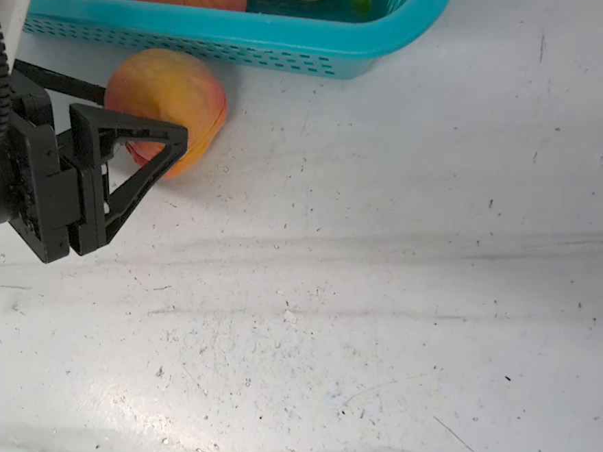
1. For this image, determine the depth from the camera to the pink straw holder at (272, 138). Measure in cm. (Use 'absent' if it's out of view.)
absent
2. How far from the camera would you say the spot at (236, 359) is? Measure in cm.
Approximately 29.0 cm.
